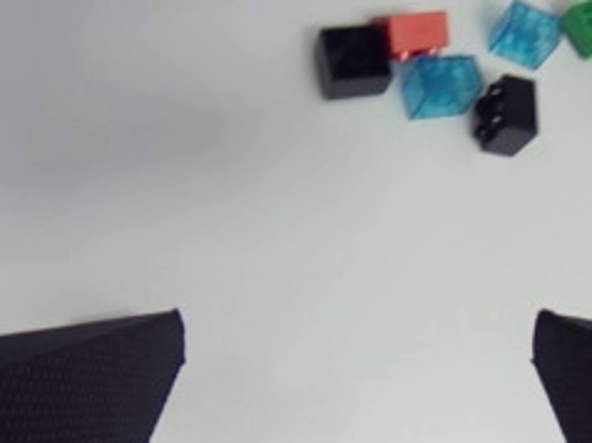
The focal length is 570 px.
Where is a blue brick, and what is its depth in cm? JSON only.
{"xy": [441, 85], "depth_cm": 27.4}
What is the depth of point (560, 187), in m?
0.30
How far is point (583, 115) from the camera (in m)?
0.32
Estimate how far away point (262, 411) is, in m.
0.23
